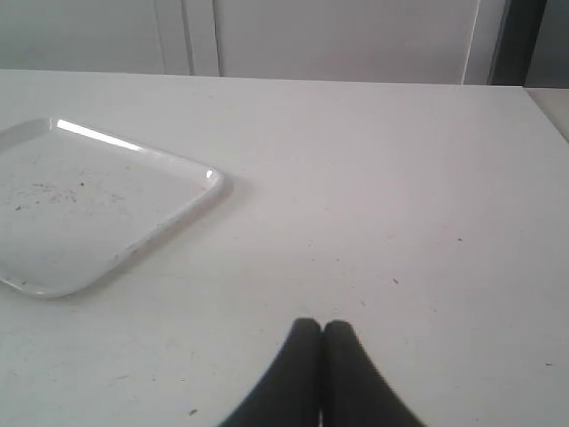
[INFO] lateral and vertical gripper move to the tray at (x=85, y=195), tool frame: Left 20.4 cm, down 6.0 cm
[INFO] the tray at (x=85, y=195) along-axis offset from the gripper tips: 33.0 cm
